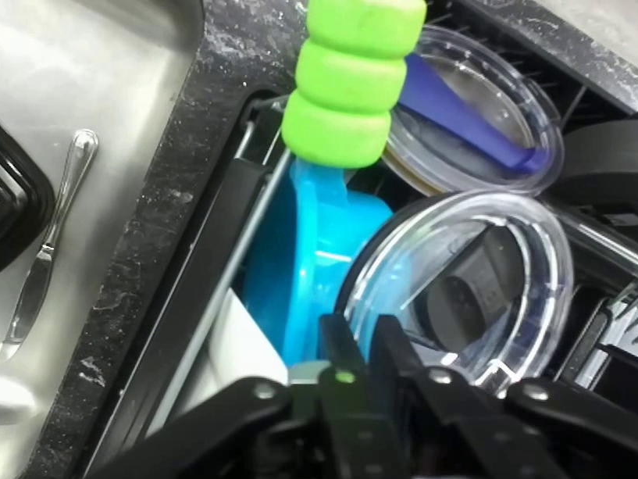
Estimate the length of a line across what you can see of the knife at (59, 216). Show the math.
Real size ≈ 22.6 cm
Opposite edges: (8, 359), (90, 131)
Apparent size = √((90 - 8)² + (359 - 131)²) = 242 px
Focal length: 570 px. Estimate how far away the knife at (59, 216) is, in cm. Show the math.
Depth = focal length · real size / apparent size = 570 · 22.6 / 242 = 53.2 cm
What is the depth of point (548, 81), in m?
0.251
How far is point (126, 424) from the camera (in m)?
0.305
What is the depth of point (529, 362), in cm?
18.9
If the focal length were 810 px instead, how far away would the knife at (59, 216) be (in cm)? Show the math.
Depth = focal length · real size / apparent size = 810 · 22.6 / 242 = 75.6 cm
